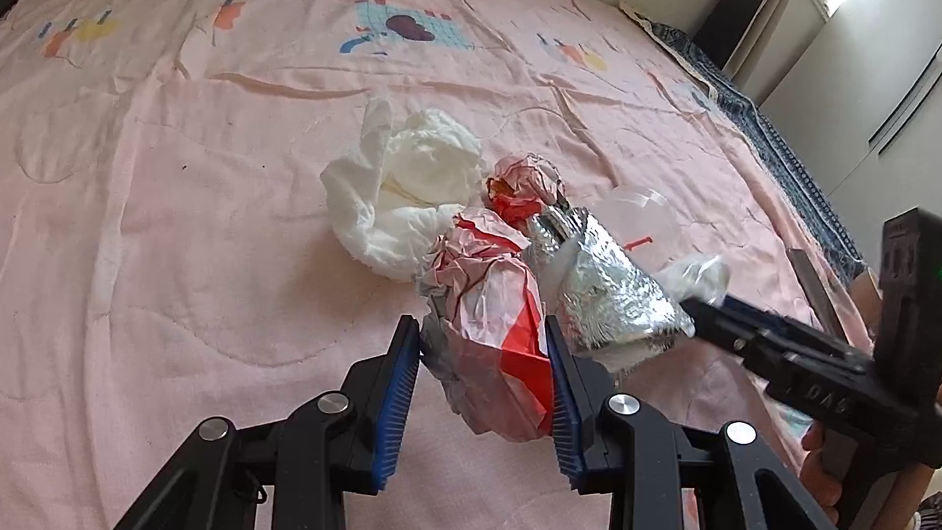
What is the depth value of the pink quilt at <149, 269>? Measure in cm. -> about 13.9 cm
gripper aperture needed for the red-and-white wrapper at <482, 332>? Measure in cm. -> about 3.3 cm
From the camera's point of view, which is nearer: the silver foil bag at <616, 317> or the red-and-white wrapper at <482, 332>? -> the red-and-white wrapper
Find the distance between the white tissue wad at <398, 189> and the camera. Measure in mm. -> about 183 mm
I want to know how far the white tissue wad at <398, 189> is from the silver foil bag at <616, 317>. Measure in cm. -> about 11.1 cm
